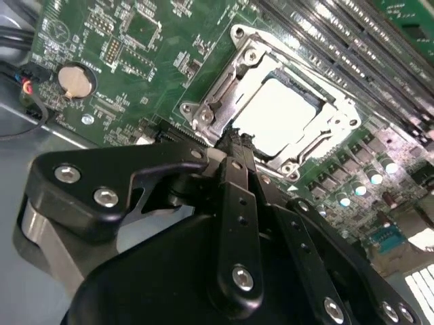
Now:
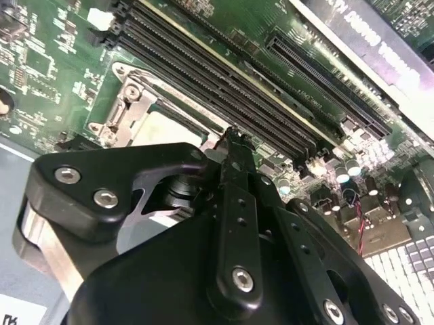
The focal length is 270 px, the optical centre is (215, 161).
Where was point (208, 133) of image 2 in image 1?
[324, 103]
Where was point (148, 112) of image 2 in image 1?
[262, 82]
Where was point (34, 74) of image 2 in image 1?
[133, 46]
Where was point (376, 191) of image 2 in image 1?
out of view
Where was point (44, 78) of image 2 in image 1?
[142, 50]
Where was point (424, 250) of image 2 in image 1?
out of view
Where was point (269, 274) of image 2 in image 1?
on the gripper
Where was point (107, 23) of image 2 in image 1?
out of view
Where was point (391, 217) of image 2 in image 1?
out of view
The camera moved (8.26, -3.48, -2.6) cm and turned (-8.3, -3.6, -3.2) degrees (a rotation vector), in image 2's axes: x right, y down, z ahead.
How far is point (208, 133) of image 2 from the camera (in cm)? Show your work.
In image 1: (324, 103)
Lens distortion: small
With the camera's turn undone = (324, 103) rotated by (8.3, 3.6, 3.2) degrees = (354, 65)
Shift in x = 354 - 208 = 146 px
Pixels from centre = 354 - 215 = 139 px
Depth = (focal length * move right - pixels from centre * move ahead) / shift = (270 * 8.26 - 139 * (-2.6)) / 146 = (2230.2 - (-361.4)) / 146 = 2591.6 / 146 = 17.8 cm
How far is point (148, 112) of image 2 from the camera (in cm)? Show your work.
In image 1: (262, 82)
Lens distortion: small
With the camera's turn undone = (262, 82) rotated by (8.3, 3.6, 3.2) degrees = (289, 39)
Shift in x = 289 - 148 = 141 px
Pixels from centre = 289 - 215 = 74 px
Depth = (focal length * move right - pixels from centre * move ahead) / shift = (270 * 8.26 - 74 * (-2.6)) / 141 = (2230.2 - (-192.4)) / 141 = 2422.6 / 141 = 17.2 cm
